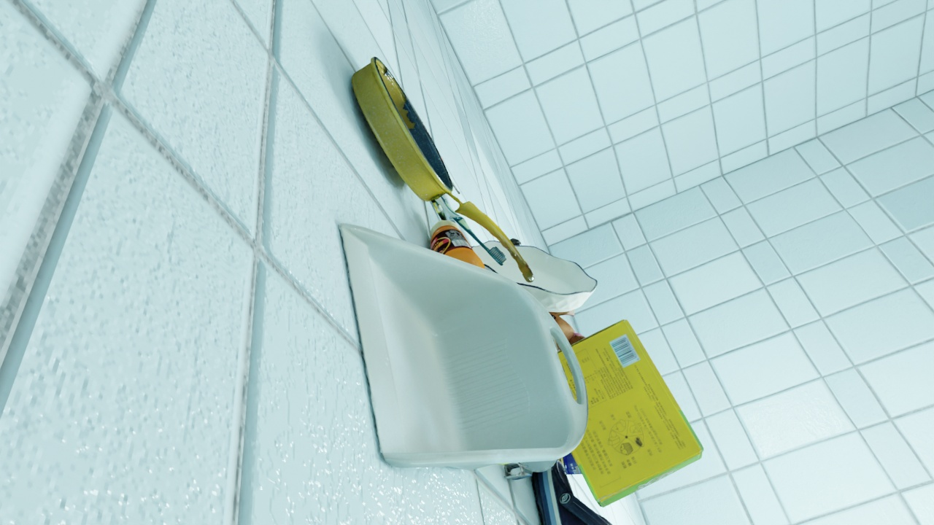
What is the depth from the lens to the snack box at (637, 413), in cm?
92.9
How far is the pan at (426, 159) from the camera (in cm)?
88.6
